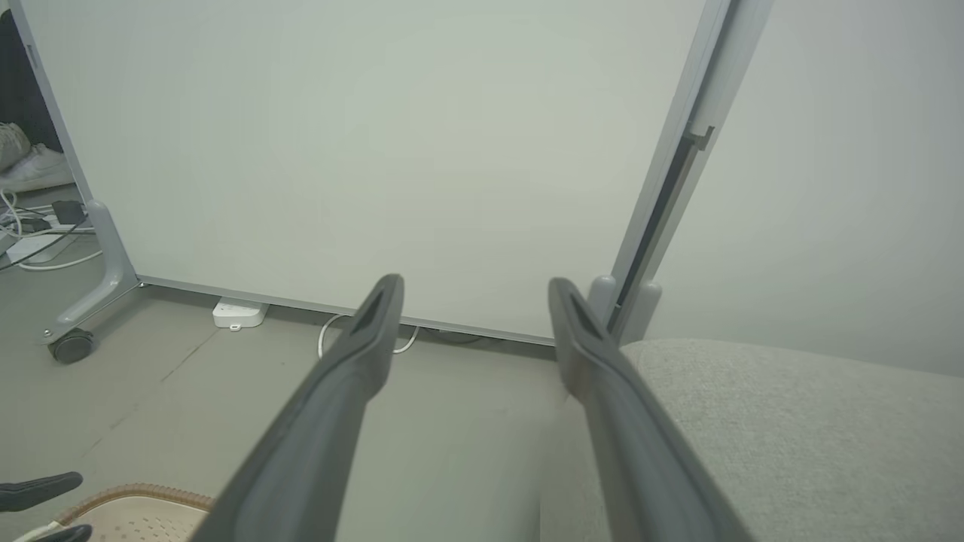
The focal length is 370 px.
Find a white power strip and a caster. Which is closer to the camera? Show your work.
White power strip: at (239, 312), depth ≈ 76.0 cm
Caster: at (71, 345), depth ≈ 62.9 cm
Compare the depths: 62.9 < 76.0
Answer: caster
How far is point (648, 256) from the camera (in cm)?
61.4
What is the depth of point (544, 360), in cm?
78.6
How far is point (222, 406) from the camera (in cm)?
60.9
